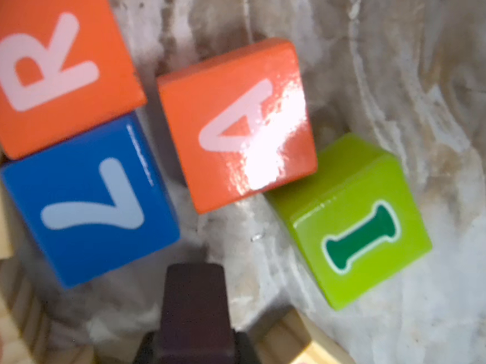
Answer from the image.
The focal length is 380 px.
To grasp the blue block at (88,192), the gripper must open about 3 centimeters.
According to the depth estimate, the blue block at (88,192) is 8 centimeters from the camera.
